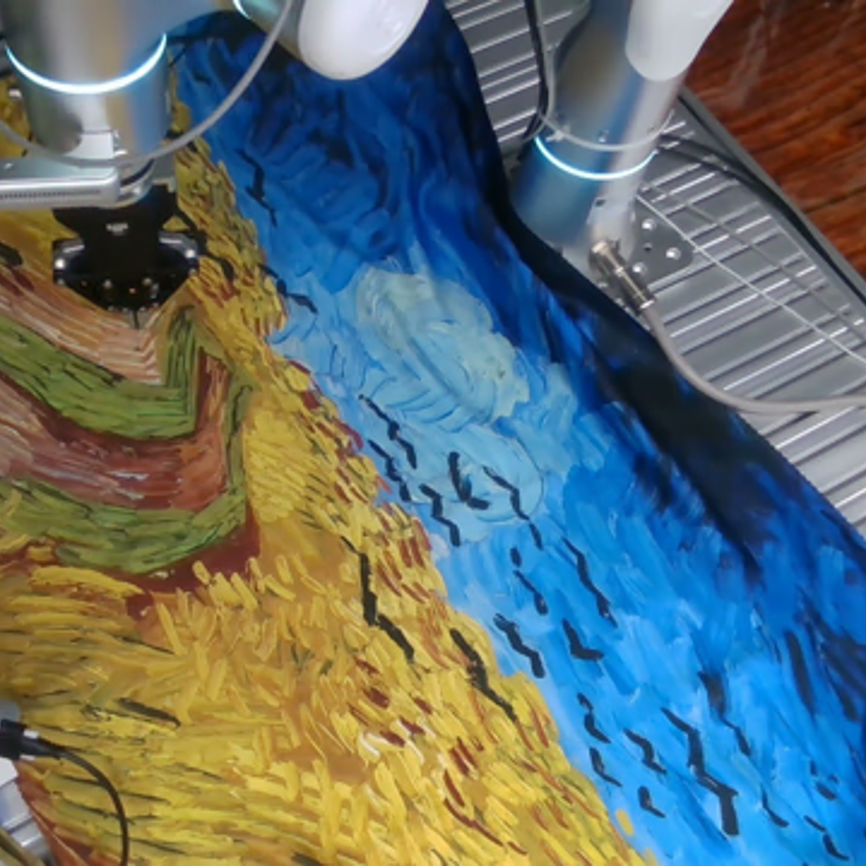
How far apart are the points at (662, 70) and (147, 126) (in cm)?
48.9
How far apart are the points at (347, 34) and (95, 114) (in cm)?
17.4
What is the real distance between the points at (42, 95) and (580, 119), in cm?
53.7
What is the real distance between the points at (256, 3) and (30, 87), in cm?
16.0
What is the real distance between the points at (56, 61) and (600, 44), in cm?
51.5
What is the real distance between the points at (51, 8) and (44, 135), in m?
0.12
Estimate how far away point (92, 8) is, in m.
0.63
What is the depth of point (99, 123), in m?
0.71
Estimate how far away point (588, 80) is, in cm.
99.3
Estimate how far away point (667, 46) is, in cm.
93.3
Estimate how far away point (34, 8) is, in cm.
62.7
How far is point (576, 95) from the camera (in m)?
1.01
